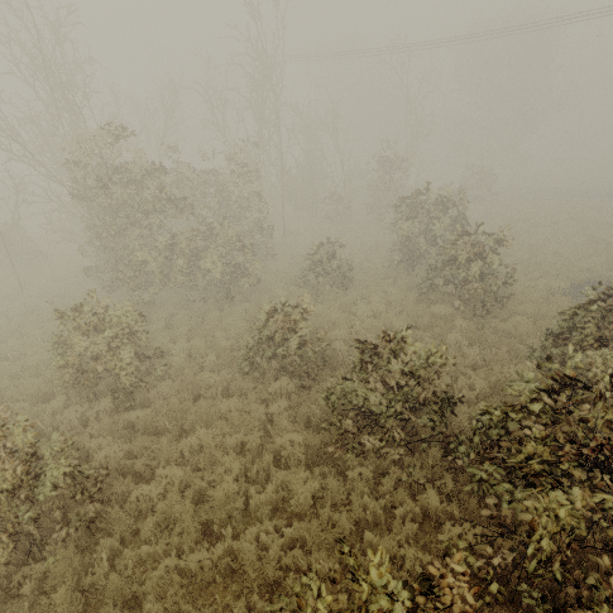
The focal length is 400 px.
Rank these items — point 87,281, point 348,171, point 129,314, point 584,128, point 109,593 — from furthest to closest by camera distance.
point 584,128 → point 348,171 → point 87,281 → point 129,314 → point 109,593

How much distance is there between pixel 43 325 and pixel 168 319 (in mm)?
4396

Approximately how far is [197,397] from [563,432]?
25.8 ft

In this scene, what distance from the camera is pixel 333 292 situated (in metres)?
15.1

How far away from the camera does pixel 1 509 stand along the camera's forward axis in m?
5.58

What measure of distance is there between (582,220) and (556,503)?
2457cm

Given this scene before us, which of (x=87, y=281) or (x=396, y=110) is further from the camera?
(x=396, y=110)

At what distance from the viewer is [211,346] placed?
12.4 m

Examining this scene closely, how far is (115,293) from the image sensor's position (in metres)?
17.0

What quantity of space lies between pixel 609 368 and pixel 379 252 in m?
16.1

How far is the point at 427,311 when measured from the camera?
13168 millimetres

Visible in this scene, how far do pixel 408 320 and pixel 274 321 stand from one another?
4.98m

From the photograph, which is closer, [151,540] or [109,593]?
[109,593]

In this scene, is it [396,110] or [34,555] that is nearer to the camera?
[34,555]

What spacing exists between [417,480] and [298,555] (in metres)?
2.53

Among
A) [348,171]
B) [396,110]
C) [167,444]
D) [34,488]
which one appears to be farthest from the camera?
[396,110]

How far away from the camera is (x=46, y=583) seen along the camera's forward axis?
18.0 ft

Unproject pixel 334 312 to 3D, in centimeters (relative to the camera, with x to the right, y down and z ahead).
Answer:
(94, 22, 1362)

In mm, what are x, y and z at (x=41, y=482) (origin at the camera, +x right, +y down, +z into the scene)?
(-3863, 2560, 5876)

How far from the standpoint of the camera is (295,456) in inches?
297

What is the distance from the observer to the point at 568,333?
8266 mm

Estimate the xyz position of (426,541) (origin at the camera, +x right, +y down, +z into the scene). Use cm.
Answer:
(182, 357, 608)

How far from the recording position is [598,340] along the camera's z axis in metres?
7.13
